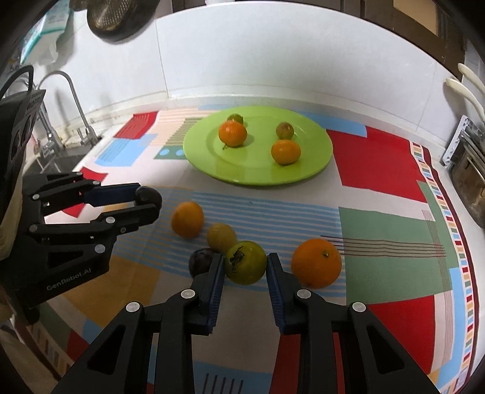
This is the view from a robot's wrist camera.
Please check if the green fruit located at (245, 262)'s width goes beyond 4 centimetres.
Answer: Nope
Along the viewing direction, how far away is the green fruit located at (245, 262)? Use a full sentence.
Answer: The distance from the camera to the green fruit located at (245, 262) is 10.9 centimetres.
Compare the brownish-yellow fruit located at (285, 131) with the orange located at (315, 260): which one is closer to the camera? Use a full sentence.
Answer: Of the brownish-yellow fruit located at (285, 131) and the orange located at (315, 260), the shallower in depth is the orange.
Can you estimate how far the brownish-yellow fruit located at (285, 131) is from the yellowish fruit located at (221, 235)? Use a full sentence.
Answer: As the crow flies, the yellowish fruit located at (221, 235) to the brownish-yellow fruit located at (285, 131) is 18.8 centimetres.
